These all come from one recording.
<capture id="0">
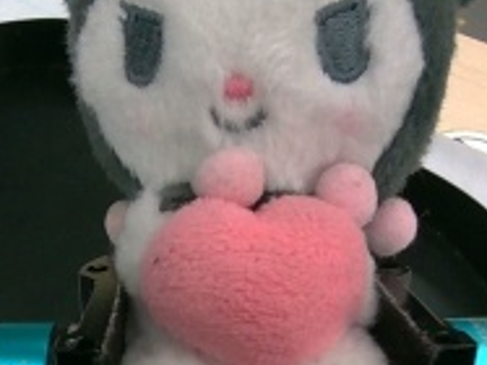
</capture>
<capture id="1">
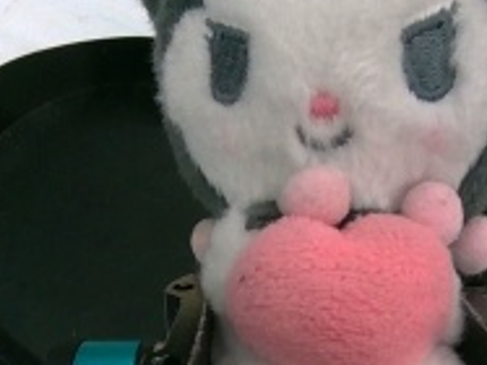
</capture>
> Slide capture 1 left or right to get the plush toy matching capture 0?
left
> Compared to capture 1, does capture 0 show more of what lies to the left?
no
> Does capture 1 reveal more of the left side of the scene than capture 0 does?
yes
